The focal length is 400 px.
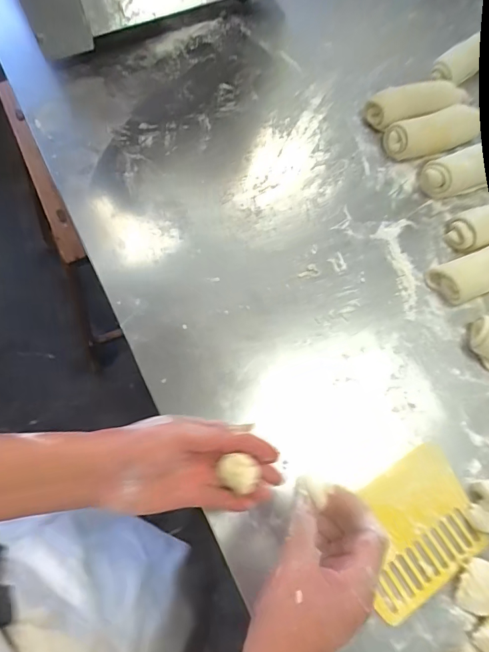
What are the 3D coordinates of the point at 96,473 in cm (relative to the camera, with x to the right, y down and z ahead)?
(-11.2, 11.2, 30.4)

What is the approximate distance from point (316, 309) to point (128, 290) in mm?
246

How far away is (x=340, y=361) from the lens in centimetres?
50.1

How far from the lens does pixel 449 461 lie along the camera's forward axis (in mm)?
464

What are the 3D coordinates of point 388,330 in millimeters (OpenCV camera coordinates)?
(186, 6, 514)

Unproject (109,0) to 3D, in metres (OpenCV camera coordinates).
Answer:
(-0.215, -0.519, 0.636)

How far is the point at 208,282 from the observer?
52.7 cm

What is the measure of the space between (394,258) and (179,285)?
0.300m

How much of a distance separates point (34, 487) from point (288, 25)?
874 mm

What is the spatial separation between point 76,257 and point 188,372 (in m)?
0.475

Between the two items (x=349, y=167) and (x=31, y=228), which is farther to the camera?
(x=31, y=228)

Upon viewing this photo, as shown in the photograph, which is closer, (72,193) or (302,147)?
(72,193)

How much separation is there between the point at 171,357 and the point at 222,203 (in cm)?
23.8

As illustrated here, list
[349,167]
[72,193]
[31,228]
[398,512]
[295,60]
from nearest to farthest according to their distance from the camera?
[398,512]
[72,193]
[349,167]
[295,60]
[31,228]

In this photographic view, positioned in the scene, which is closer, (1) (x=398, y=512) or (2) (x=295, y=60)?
(1) (x=398, y=512)

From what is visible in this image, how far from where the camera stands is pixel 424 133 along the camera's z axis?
60.5cm

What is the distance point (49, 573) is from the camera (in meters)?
0.415

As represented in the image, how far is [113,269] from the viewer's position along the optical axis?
1.717 ft

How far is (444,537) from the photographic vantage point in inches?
17.09

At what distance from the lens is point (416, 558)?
42.4 cm

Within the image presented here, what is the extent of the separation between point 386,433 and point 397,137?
0.434 m

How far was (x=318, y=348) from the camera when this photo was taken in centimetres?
50.6

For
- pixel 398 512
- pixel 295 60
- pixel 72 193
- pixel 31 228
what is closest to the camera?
pixel 398 512
